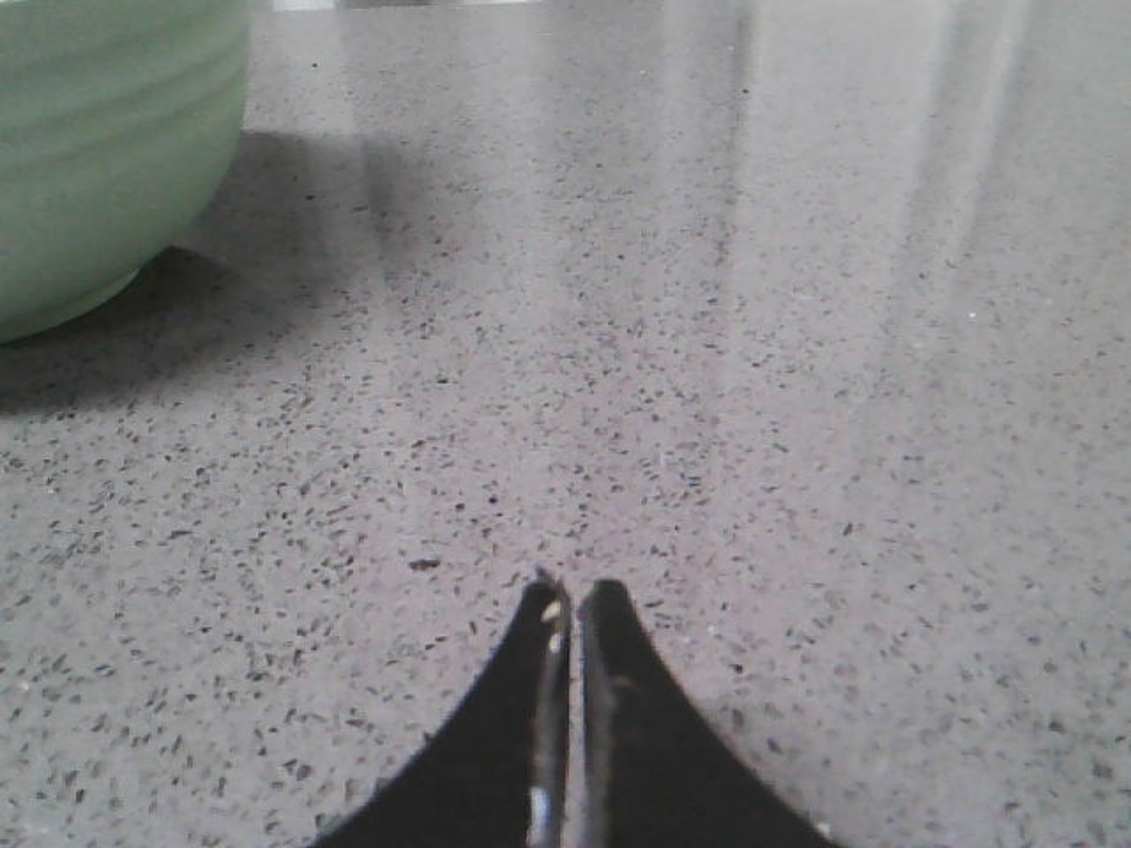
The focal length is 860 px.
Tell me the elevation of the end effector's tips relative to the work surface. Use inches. 1.4
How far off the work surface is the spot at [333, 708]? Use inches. 0.0
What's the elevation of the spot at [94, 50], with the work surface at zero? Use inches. 3.2
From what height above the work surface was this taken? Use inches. 5.2
